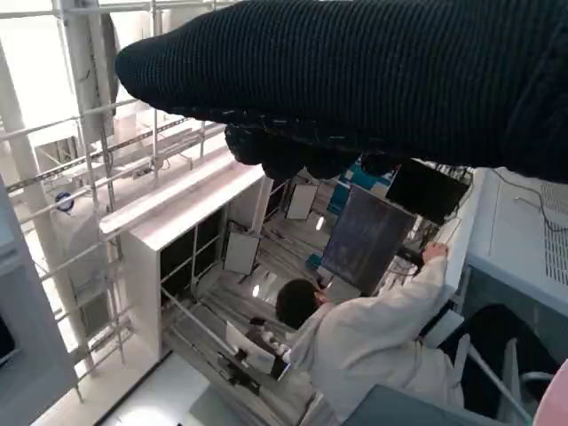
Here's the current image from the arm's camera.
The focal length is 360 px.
glove pixel: (373,80)
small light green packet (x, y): not visible
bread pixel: no bread in this image
point-to-point distance pixel (479,34)–pixel (373,336): 1007 millimetres
